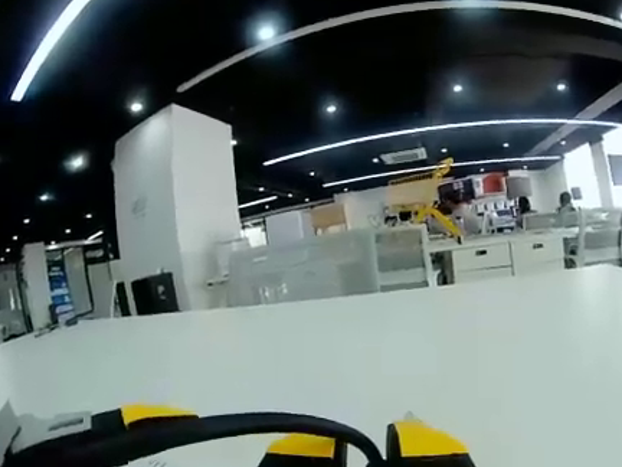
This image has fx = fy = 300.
how far apart the spot at pixel (193, 172) and the spot at pixel (508, 431)
Give it in feet. No need to be exact. Digits only.
Answer:
10
Which has the lower depth value, the spot at pixel (527, 38) or the spot at pixel (304, 120)?
Answer:
spot at pixel (527, 38)
Tell which is farther away: the spot at pixel (264, 306) or the spot at pixel (508, 431).
Answer:
spot at pixel (264, 306)
how far past the spot at pixel (193, 172) is the spot at pixel (605, 141), depth-wise
Give it in feet. No need to be exact. Digits only.
Answer:
3
